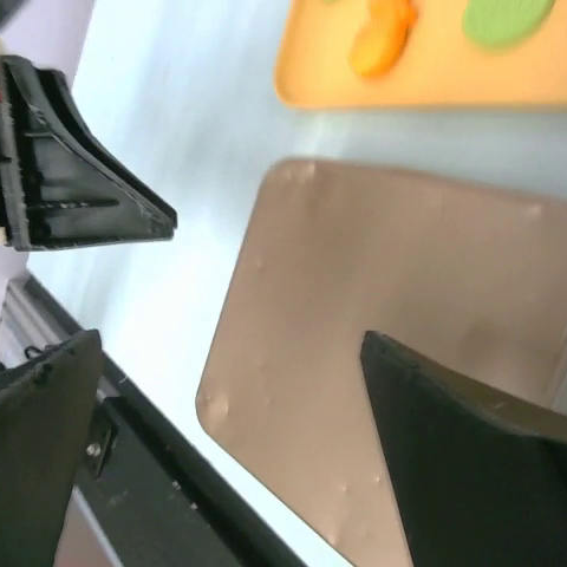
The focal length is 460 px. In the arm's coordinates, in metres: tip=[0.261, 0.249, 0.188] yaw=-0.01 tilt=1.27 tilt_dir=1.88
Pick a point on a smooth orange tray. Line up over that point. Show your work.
Smooth orange tray: pixel (558, 65)
Spot straight below the gripper: (438, 364)
Offset right in the image ≈ 0.082 m
Offset up in the image ≈ 0.144 m
Image right, in the arm's axes = (cos(yaw), sin(yaw)) = (cos(-0.01), sin(-0.01)) = (1.000, -0.010)
Image up, in the arm's axes = (-sin(yaw), cos(yaw)) = (0.010, 1.000)
Move = offset right * image right + offset up * image up = 0.082 * (1.000, -0.010) + 0.144 * (0.010, 1.000) = (0.083, 0.143) m
New position = tip + move = (0.261, 0.249) + (0.083, 0.143) = (0.344, 0.392) m
Distance to move = sqrt(0.083^2 + 0.143^2) = 0.165 m
Already lined up (within 0.02 m)? 0.165 >= 0.02, so no
